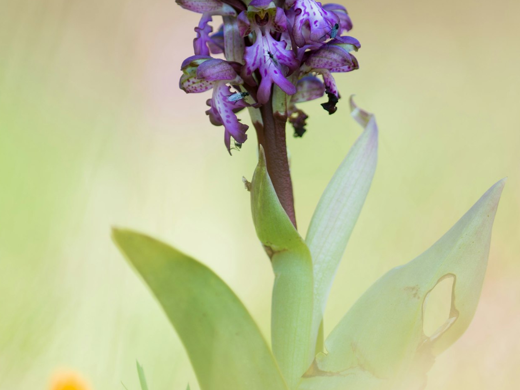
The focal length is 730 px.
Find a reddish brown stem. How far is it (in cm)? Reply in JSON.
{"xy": [277, 156], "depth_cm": 29.3}
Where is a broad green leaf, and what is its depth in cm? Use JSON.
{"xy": [395, 338], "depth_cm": 25.7}
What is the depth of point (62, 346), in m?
0.346
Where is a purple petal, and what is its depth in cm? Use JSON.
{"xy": [226, 115], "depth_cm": 29.4}
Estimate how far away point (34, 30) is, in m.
0.452
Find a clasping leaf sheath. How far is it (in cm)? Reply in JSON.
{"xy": [340, 212], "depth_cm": 30.4}
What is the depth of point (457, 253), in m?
0.261
